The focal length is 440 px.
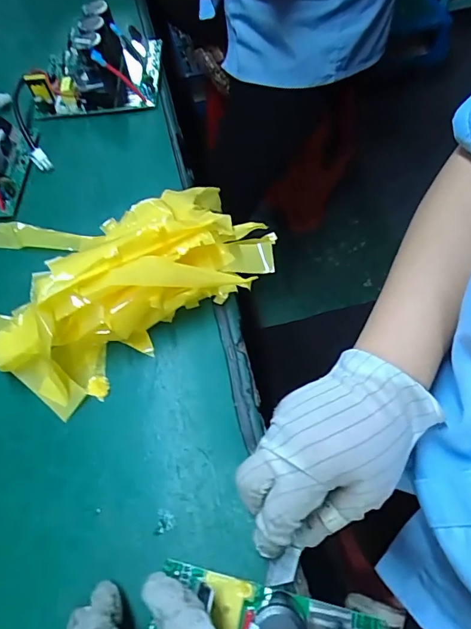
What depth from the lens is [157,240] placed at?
0.33m

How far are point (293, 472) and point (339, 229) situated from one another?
110.6 centimetres

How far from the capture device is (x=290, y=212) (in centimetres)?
126.2

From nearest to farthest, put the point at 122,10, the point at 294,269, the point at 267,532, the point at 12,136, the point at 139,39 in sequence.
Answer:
the point at 267,532 < the point at 12,136 < the point at 139,39 < the point at 122,10 < the point at 294,269

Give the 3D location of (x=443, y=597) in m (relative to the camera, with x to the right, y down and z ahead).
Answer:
(0.165, 0.224, 0.349)

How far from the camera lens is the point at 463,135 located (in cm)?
31.0

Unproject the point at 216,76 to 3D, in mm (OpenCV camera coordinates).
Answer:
(-42, -528, 972)

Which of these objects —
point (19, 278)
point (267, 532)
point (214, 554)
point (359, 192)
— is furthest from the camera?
point (359, 192)

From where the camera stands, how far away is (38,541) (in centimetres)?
30.0

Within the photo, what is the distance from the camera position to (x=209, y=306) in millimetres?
366

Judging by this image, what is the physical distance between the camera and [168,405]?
33.5 centimetres

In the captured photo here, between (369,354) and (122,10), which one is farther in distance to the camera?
(122,10)

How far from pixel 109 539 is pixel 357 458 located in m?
0.17

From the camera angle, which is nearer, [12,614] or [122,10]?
[12,614]

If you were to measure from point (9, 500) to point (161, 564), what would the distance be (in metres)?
0.12

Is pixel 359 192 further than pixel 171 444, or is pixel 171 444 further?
pixel 359 192

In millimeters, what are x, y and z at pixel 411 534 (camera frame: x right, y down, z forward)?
(144, 180, 360)

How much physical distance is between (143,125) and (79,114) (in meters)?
0.07

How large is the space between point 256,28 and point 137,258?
0.64m

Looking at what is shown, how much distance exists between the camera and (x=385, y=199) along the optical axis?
1.39 metres

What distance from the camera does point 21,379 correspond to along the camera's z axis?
0.35 meters

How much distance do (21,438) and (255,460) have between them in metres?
0.18

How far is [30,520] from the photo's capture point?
0.31m
